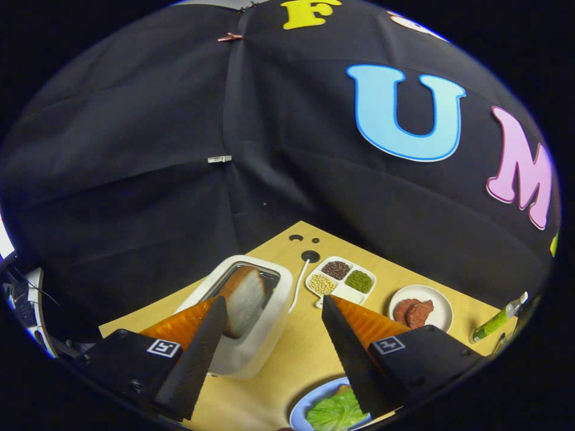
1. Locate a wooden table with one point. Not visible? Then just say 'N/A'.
(301, 353)
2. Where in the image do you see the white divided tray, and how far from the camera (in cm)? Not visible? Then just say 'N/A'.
(341, 279), 44.7 cm
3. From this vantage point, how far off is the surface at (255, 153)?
Approx. 75.7 cm.
